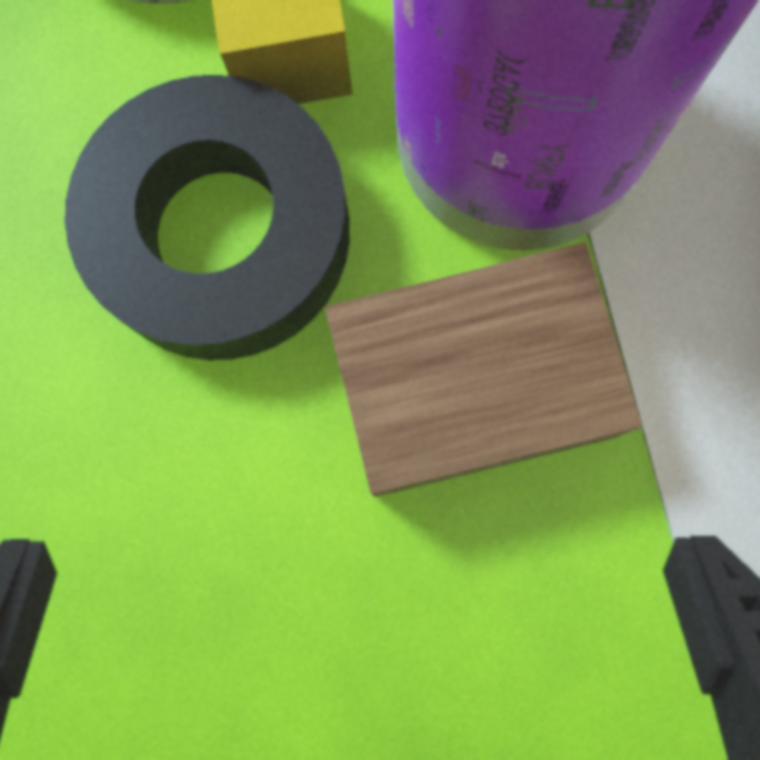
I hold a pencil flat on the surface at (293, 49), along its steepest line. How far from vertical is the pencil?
approx. 0 deg

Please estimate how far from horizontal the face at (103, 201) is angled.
approx. 0 deg

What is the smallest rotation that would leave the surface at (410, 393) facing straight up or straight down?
approx. 0 deg

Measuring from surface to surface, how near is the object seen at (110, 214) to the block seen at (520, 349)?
approx. 0.6 cm

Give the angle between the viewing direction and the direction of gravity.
approx. 10 deg

